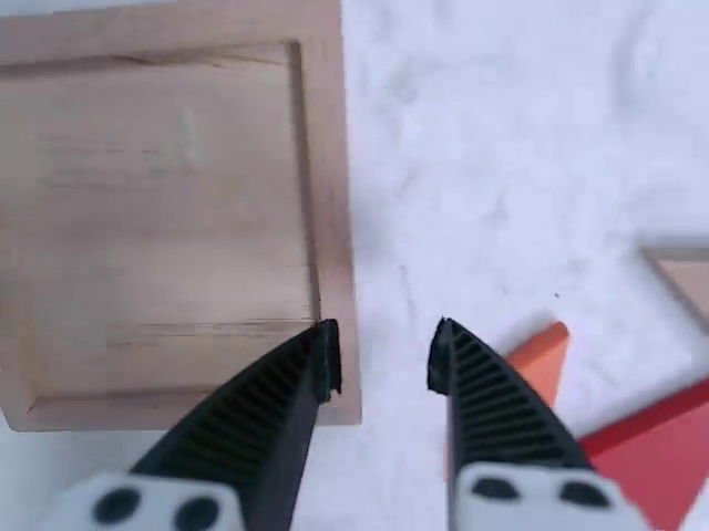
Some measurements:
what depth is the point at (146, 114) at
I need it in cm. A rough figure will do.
13
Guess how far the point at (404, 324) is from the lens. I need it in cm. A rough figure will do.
15
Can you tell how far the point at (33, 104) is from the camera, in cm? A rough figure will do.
13
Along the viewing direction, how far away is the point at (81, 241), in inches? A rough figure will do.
6
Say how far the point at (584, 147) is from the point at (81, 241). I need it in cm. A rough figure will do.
14
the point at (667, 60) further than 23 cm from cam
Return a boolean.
false
